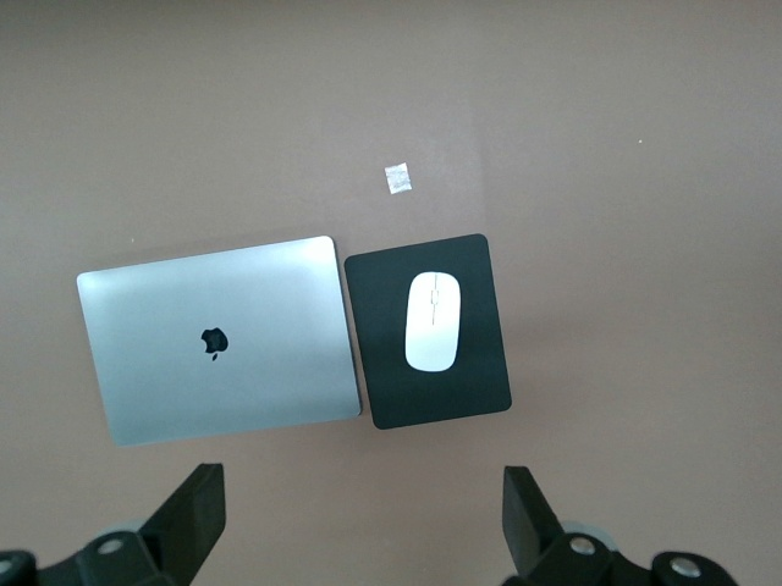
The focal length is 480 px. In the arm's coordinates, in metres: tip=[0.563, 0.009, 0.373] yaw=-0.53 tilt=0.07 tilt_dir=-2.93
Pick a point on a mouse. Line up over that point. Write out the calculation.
Mouse: pixel (430, 320)
Where the gripper would land: (404, 306)
Offset right in the image ~ 0.030 m
Offset up in the image ~ -0.015 m
Image right, in the arm's axes = (cos(yaw), sin(yaw)) = (cos(-0.53), sin(-0.53)) = (0.863, -0.506)
Image up, in the arm's axes = (-sin(yaw), cos(yaw)) = (0.506, 0.863)
Move = offset right * image right + offset up * image up = 0.030 * (0.863, -0.506) + (-0.015) * (0.506, 0.863) = (0.018, -0.028) m
Goal = tip + move = (0.563, 0.009) + (0.018, -0.028) = (0.581, -0.019) m
Distance to move = sqrt(0.018**2 + (-0.028)**2) = 0.033 m
Already lined up (within 0.02 m)? 0.033 >= 0.02, so no
